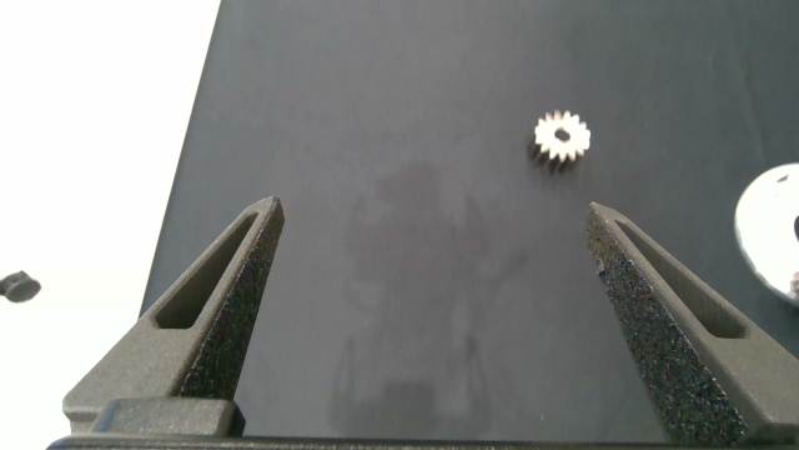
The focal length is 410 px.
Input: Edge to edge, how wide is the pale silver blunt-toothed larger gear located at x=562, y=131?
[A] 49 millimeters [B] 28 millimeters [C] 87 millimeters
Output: [A] 49 millimeters
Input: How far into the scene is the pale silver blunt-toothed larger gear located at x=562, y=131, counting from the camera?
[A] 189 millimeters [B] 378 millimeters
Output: [B] 378 millimeters
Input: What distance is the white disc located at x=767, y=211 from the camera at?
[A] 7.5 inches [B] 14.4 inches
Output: [B] 14.4 inches
